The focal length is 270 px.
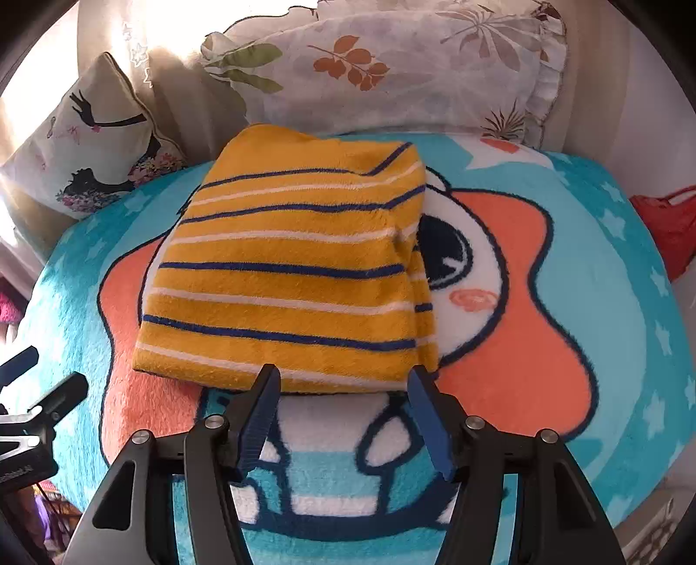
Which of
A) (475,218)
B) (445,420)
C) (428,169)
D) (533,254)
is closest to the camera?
(445,420)

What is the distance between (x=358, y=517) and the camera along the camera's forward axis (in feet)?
0.396

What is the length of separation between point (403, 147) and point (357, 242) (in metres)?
0.126

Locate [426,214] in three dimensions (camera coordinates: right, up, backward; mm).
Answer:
(76, 78, -230)

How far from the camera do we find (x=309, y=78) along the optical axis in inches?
9.24

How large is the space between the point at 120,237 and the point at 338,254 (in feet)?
1.178

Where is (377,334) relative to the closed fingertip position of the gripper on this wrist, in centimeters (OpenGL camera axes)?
(1.7, 1.8, -1.2)

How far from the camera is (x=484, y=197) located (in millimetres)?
236

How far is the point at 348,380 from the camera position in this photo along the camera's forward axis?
0.132 metres

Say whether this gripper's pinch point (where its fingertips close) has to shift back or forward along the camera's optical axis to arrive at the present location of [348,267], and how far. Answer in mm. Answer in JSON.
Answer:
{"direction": "forward", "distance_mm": 24}

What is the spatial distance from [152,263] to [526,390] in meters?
0.369

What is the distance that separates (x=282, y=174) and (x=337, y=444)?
19.3 cm

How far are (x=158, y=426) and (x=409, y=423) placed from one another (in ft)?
0.620

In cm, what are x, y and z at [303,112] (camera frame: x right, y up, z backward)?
(-5.3, 24.3, -28.5)

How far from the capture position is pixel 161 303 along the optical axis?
0.155 meters

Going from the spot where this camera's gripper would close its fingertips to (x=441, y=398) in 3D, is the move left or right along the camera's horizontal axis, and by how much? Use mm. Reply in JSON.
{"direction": "right", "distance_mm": 34}

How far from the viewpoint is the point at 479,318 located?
0.577 ft

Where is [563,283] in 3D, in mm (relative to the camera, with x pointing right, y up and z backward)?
(194, 14, -178)

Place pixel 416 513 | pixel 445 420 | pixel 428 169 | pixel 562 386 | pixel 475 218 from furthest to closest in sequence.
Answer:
1. pixel 428 169
2. pixel 475 218
3. pixel 562 386
4. pixel 416 513
5. pixel 445 420

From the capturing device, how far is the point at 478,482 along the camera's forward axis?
1.95 inches

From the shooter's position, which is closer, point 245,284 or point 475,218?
point 245,284

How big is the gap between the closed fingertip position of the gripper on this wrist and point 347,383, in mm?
7

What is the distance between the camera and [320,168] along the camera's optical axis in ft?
0.600

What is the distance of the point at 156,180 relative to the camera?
331 mm

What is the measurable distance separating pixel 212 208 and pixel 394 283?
0.149 metres

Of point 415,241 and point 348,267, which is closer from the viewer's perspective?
point 348,267

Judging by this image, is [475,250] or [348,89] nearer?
[475,250]
